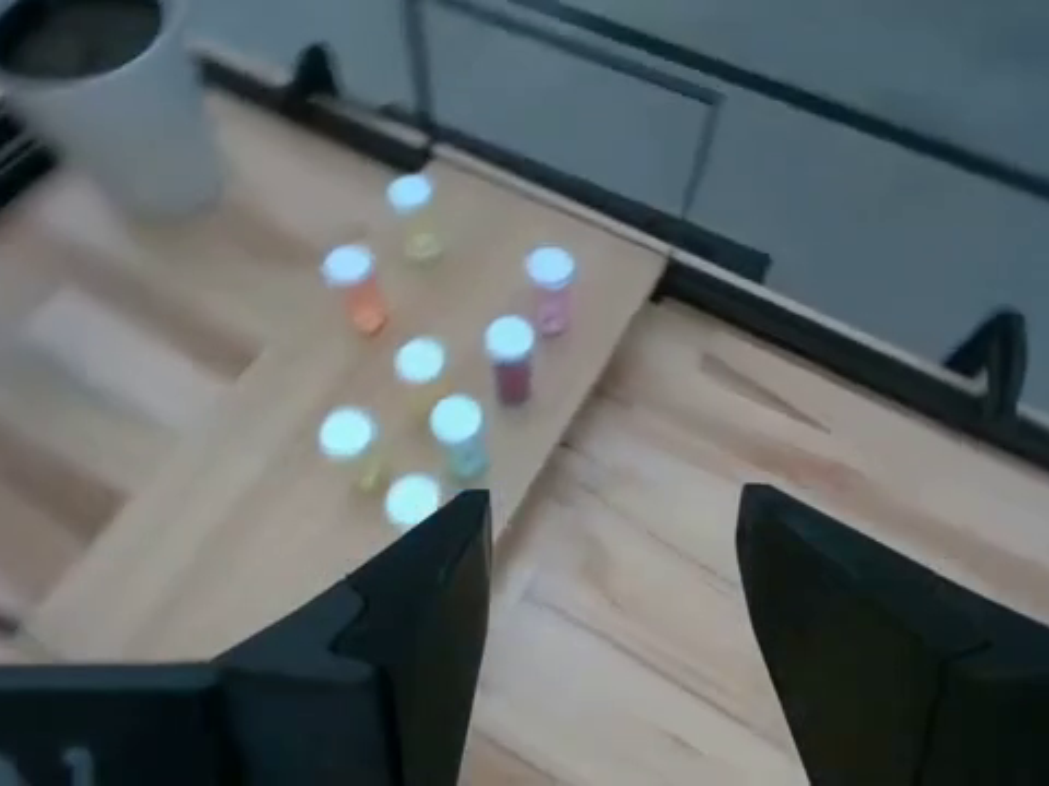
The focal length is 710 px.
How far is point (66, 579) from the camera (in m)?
0.380
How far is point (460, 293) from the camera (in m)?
0.481
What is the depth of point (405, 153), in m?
0.570
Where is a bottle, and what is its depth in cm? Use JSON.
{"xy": [350, 269], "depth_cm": 41.1}
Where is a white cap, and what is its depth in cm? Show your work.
Position in the image: (414, 494)
Opposite edges: (387, 512), (438, 486)
Span in the image = sqrt((438 - 387)^2 + (512 - 486)^2) = 57 px
Physical span ≈ 2.7 cm
Distance = focal length * physical span / span in the image = 710 * 2.7 / 57 = 33.6 cm
